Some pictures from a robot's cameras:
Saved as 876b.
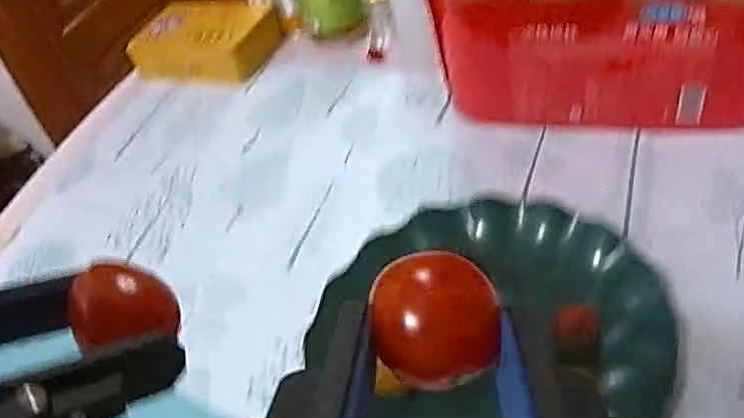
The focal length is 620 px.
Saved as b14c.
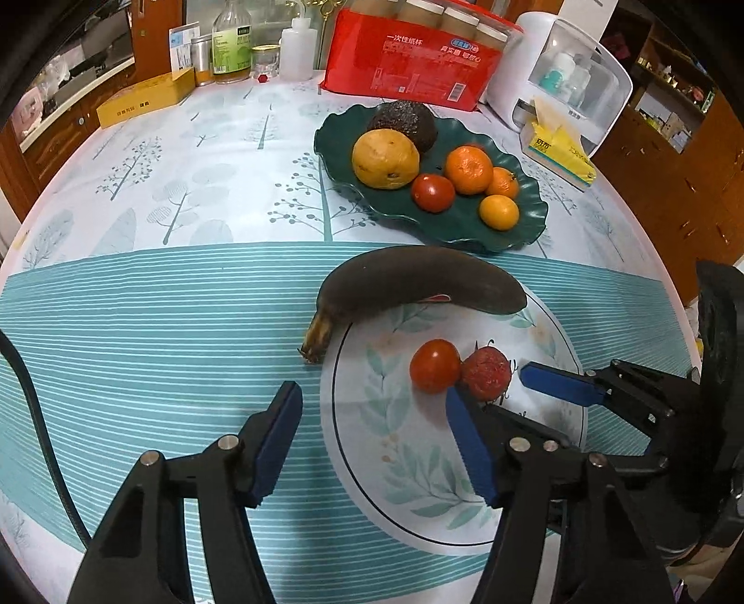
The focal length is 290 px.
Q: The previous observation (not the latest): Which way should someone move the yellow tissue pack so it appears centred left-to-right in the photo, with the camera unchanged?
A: Right
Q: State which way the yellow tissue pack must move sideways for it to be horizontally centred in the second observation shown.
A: Left
